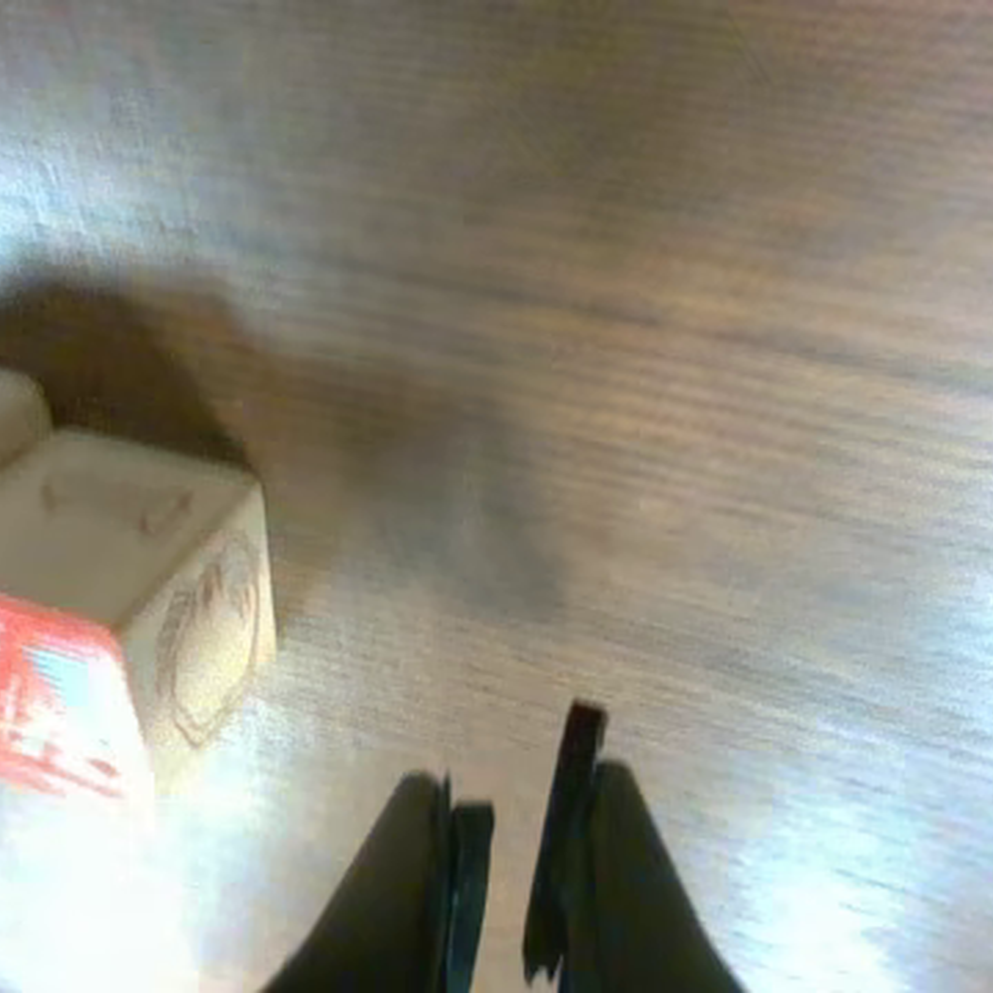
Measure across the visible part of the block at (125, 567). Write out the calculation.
True size ≈ 3.9 cm
Endpoints: (9, 470), (254, 675)
Size in pixels = √((254 - 9)² + (675 - 470)²) = 319 px
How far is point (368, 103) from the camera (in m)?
0.082
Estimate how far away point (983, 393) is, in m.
0.079
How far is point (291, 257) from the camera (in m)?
0.093
